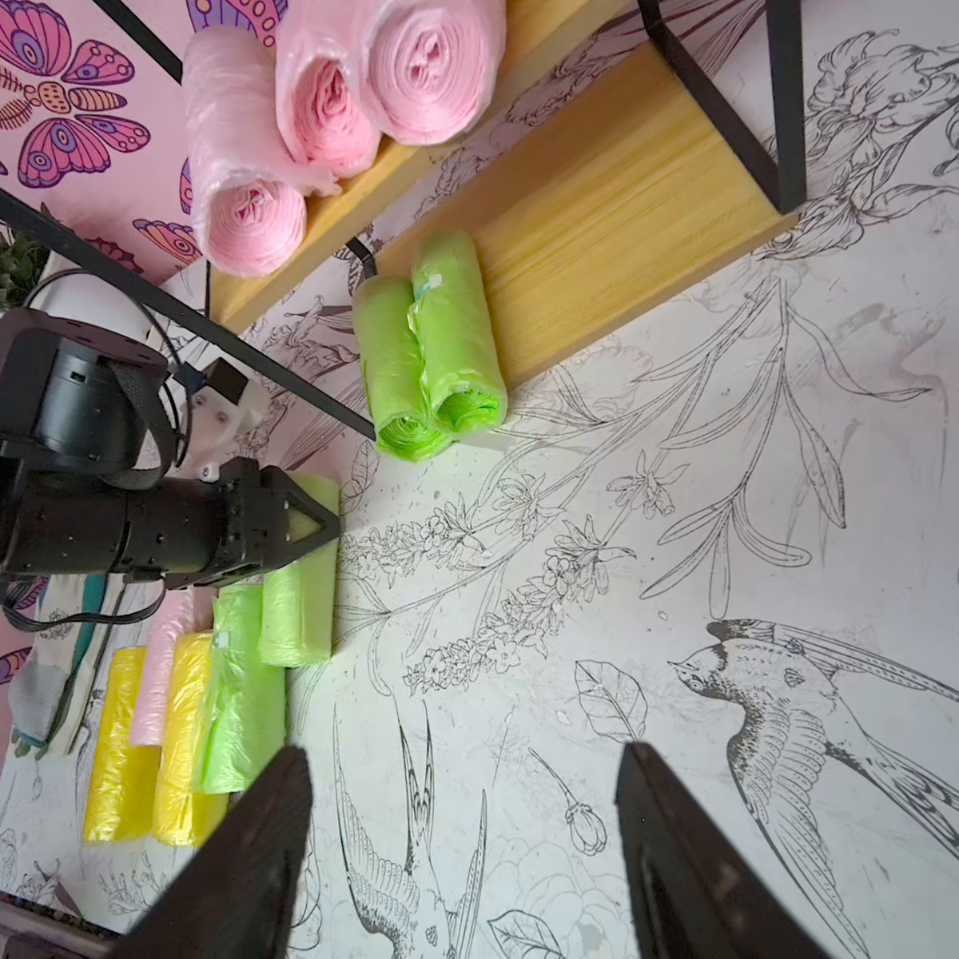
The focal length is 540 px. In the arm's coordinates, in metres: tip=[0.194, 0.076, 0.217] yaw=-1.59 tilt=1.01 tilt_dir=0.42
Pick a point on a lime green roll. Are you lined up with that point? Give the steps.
Lime green roll: at (451, 317)
Going straight down, the gripper lands at: (715, 745)
Gap right in the image ≈ -0.110 m
Gap up in the image ≈ 0.237 m
Image right, in the arm's axes = (cos(yaw), sin(yaw)) = (cos(-1.59), sin(-1.59)) = (-0.019, -1.000)
Image up, in the arm's axes = (-sin(yaw), cos(yaw)) = (1.000, -0.019)
Move = gap right × image right + gap up × image up = -0.110 × (-0.019, -1.000) + 0.237 × (1.000, -0.019) = (0.239, 0.105) m
Goal = tip + move = (0.194, 0.076) + (0.239, 0.105) = (0.433, 0.181) m
Length of the move = √(0.239² + 0.105²) = 0.261 m
Lined up (within 0.02 m)? 0.261 ≥ 0.02, so no
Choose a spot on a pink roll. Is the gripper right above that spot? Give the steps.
Pink roll: at (429, 48)
Going straight down, the gripper lands at: (715, 745)
Gap right in the image ≈ -0.018 m
Gap up in the image ≈ 0.215 m
Image right, in the arm's axes = (cos(yaw), sin(yaw)) = (cos(-1.59), sin(-1.59)) = (-0.019, -1.000)
Image up, in the arm's axes = (-sin(yaw), cos(yaw)) = (1.000, -0.019)
Move = gap right × image right + gap up × image up = -0.018 × (-0.019, -1.000) + 0.215 × (1.000, -0.019) = (0.215, 0.014) m
Goal = tip + move = (0.194, 0.076) + (0.215, 0.014) = (0.409, 0.090) m
Length of the move = √(0.215² + 0.014²) = 0.215 m
Lined up (within 0.02 m)? 0.215 ≥ 0.02, so no
